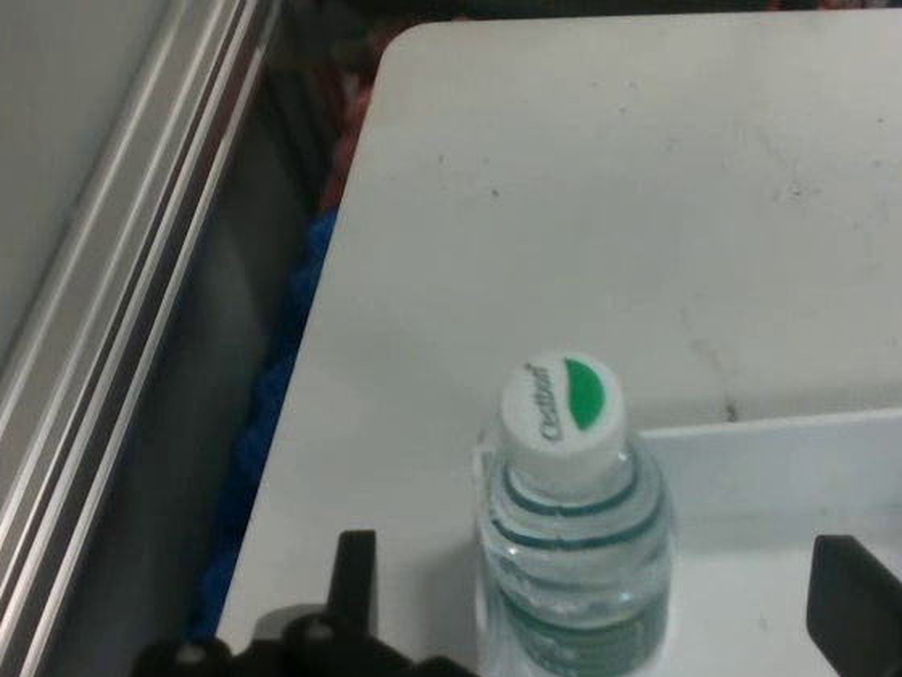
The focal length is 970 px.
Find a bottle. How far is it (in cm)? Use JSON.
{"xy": [574, 519], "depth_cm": 27.7}
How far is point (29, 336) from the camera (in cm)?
62.0
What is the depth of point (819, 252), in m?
0.480
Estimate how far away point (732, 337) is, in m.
0.465
